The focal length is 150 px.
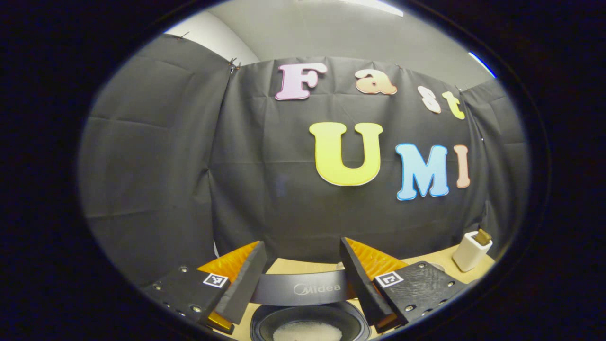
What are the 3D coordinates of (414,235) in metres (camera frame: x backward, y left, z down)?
(-0.572, -0.588, 0.387)

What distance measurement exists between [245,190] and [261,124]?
1.251 ft

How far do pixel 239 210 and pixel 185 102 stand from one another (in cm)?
70.8

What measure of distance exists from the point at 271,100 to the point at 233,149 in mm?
362

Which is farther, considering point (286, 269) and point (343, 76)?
point (343, 76)

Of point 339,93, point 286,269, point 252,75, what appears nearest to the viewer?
point 286,269

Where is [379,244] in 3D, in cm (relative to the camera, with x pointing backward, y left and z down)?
(-60.2, -37.5, 41.3)

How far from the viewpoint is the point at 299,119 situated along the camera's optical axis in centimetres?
68.9

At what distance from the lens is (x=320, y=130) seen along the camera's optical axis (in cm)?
66.3

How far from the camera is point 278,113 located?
70.7 cm

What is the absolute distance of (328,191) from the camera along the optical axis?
641 millimetres

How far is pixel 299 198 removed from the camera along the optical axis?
25.79 inches

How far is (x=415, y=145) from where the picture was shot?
1.989 feet

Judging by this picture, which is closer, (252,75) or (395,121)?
(395,121)

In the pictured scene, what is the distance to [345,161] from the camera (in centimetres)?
64.5

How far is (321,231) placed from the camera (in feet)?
2.09

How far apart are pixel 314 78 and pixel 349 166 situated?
1.970ft

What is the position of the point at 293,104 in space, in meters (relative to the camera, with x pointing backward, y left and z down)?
(-0.702, 0.055, -0.381)

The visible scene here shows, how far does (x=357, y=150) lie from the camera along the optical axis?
2.109ft

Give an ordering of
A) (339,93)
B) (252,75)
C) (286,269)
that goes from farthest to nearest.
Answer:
(252,75) > (339,93) > (286,269)

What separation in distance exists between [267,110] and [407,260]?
1.20m

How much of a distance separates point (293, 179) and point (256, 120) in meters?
0.40
